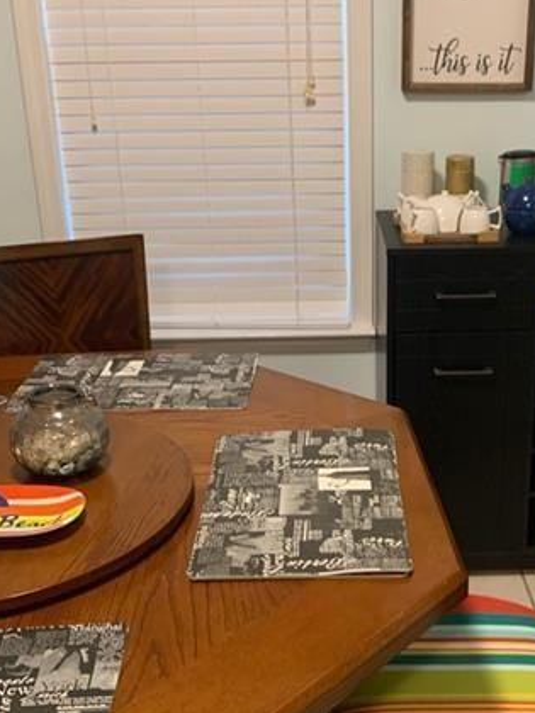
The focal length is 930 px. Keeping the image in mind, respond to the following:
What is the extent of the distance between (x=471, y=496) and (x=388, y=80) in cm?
115

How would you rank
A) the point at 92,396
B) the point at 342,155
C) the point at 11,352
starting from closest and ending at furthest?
the point at 92,396 → the point at 11,352 → the point at 342,155

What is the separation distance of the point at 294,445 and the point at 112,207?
1.39m

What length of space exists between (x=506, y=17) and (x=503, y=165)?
1.24 ft

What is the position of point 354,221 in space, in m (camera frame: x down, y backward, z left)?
(-0.39, -2.67, -0.25)

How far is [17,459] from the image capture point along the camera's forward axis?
1458 millimetres

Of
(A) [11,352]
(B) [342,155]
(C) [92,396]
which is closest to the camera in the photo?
(C) [92,396]

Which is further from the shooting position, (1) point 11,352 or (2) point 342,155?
(2) point 342,155

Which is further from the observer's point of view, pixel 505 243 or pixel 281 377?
pixel 505 243

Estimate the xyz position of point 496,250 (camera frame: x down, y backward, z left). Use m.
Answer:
(-0.26, -2.25, -0.56)

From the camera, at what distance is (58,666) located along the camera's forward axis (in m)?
1.05

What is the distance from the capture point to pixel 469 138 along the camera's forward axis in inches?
102

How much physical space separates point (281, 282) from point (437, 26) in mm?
828

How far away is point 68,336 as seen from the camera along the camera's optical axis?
2246 millimetres

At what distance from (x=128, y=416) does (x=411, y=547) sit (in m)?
0.68

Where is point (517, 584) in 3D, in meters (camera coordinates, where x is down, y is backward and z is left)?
(0.62, -2.47, -0.68)

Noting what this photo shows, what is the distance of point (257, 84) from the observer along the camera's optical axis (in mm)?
2577

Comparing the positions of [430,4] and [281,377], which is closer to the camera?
[281,377]

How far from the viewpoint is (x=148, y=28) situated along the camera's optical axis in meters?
2.55

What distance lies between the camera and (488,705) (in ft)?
4.42

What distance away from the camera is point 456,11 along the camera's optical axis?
2443 millimetres

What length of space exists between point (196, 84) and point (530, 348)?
1.15 metres

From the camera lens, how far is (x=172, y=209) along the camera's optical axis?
2711mm
